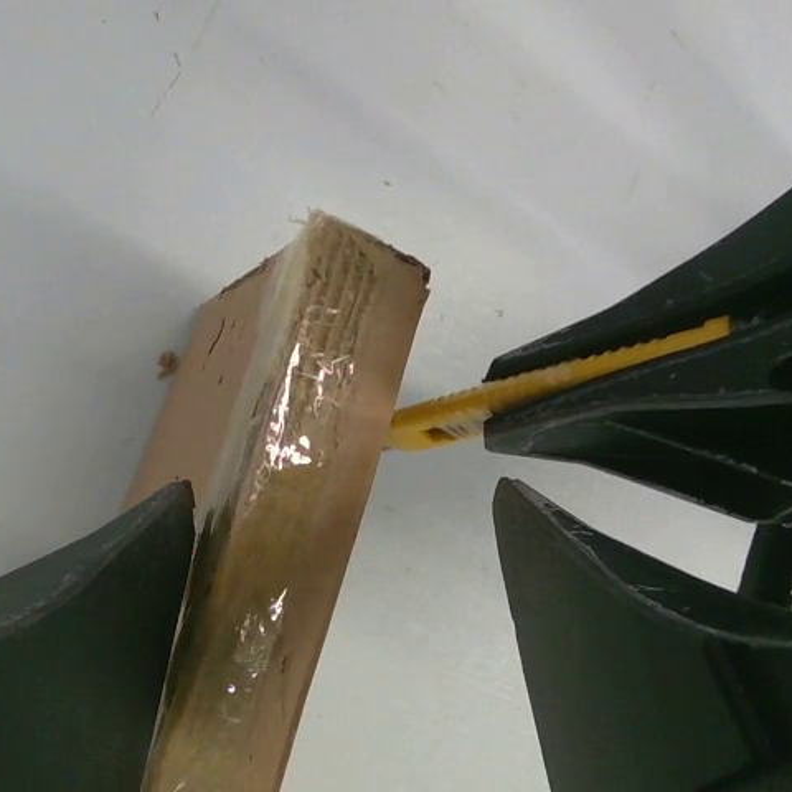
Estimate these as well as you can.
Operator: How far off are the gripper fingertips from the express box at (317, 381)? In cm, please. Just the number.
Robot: 2.3
